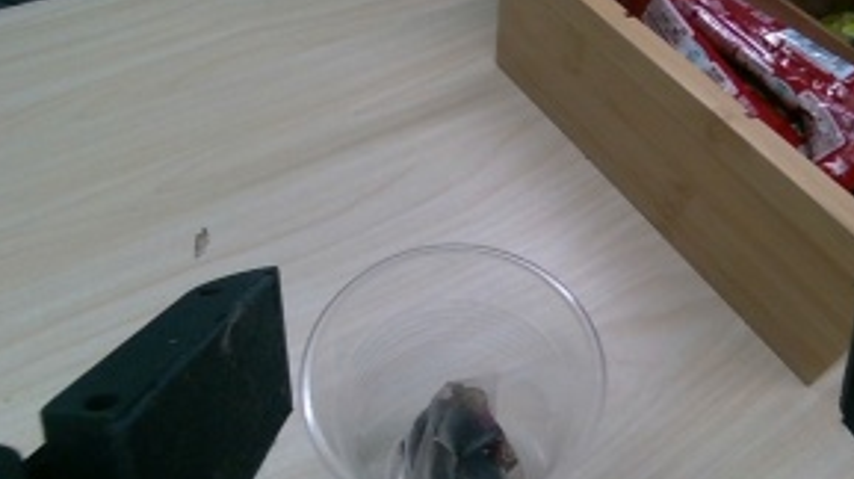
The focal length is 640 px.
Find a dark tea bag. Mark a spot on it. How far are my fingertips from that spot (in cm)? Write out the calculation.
Where the fingertips would meet: pixel (563, 309), depth ≈ 11.4 cm
Dark tea bag: pixel (459, 450), depth ≈ 20.5 cm
Forward = object depth - fingertip depth = 20.5 - 11.4 = 9.1 cm
Right of the fingertips ≈ -2.5 cm
Down from the fingertips ≈ 5.1 cm
Straight-line distance = sqrt(forward^2 + right^2 + down^2) = sqrt(9.1^2 + (-2.5)^2 + 5.1^2) = 10.7 cm
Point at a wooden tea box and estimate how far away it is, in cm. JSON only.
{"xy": [707, 190], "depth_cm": 25.7}
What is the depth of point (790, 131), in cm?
24.7
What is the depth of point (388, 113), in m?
0.333
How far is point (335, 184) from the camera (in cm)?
30.4
